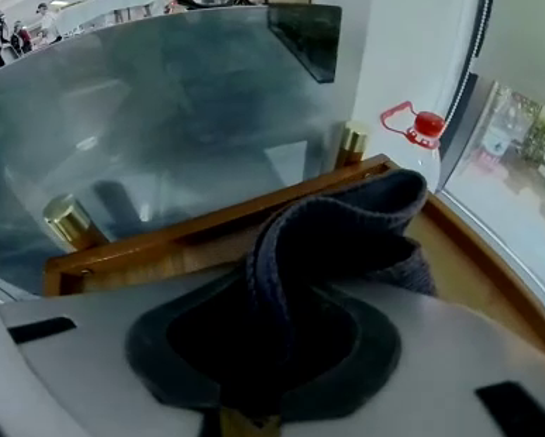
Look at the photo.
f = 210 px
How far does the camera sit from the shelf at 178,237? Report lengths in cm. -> Maybe 14.0 cm.
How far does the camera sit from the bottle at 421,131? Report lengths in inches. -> That's 7.7 in.
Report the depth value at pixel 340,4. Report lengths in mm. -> It's about 133 mm away.
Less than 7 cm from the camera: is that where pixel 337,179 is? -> no
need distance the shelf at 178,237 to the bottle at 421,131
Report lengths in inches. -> My estimate is 10.2 in.
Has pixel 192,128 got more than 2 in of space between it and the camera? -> yes
